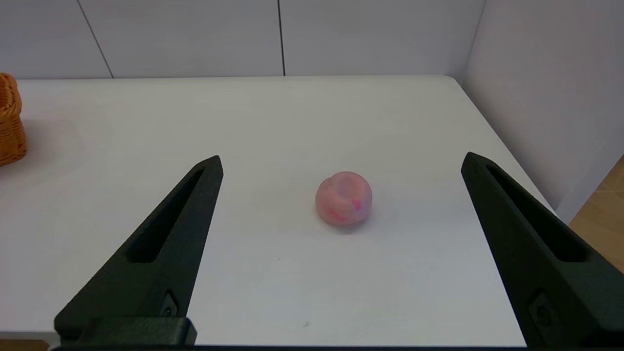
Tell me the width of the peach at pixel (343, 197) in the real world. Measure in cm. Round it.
Around 6 cm, I'd say.
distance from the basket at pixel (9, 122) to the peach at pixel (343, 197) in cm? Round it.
I'd say 50 cm.
